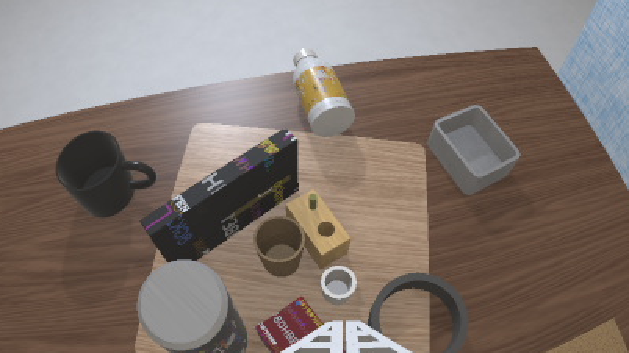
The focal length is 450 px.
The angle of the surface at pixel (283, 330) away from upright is 90 deg.
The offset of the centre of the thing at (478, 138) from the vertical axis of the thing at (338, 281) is 9 in.
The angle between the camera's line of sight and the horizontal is 57 deg.
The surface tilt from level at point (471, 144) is 0 deg.
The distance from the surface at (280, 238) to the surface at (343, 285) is 3 in.
